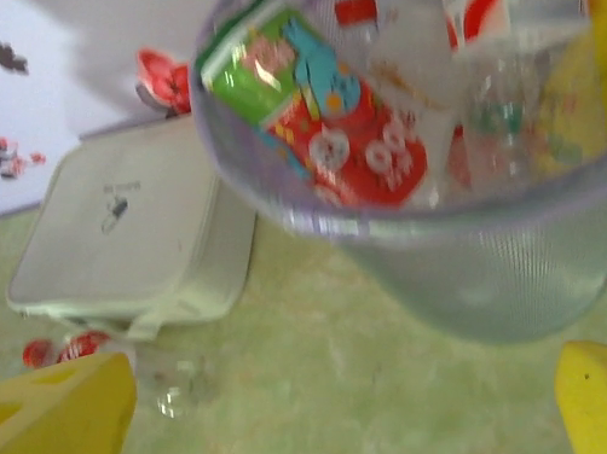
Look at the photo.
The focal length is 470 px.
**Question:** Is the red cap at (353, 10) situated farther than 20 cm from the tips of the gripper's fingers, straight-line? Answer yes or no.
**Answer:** Yes

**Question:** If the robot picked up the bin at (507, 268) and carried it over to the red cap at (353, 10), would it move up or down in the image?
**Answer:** Up

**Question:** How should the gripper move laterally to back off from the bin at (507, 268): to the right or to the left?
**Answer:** Left

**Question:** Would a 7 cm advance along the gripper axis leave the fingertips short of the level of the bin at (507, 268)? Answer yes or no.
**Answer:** Yes

